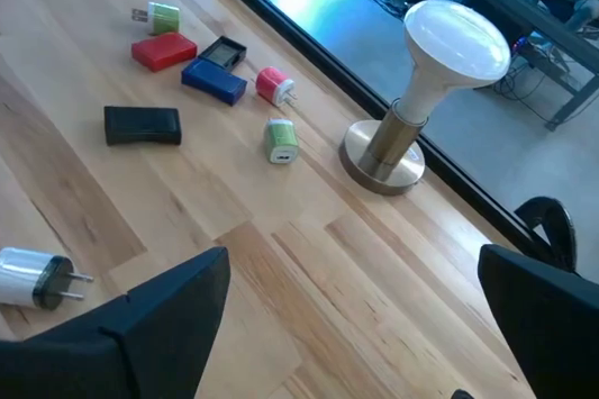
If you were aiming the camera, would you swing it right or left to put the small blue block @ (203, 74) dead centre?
Left.
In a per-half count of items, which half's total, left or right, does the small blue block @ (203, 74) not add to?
Right.
